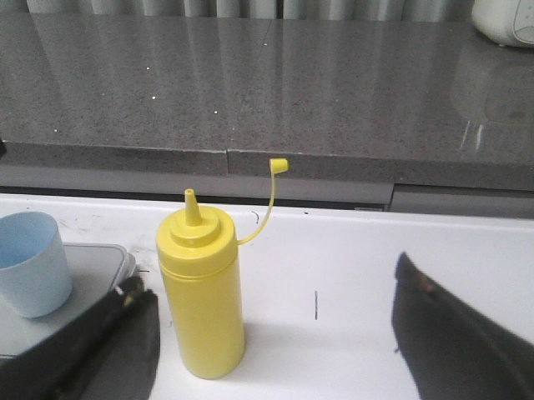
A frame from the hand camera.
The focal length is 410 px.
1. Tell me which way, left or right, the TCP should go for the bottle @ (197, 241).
Left.
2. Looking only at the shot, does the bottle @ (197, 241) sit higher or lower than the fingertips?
Higher.
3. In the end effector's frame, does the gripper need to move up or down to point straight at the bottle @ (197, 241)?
Down.
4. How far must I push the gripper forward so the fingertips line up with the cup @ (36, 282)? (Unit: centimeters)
20.9 centimeters.
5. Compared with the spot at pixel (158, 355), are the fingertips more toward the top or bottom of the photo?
Top.
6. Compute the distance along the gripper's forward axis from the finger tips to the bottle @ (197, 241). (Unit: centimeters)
16.3 centimeters.
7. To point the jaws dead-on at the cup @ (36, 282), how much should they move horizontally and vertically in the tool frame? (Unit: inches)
Left 8.0 inches; down 5.1 inches.
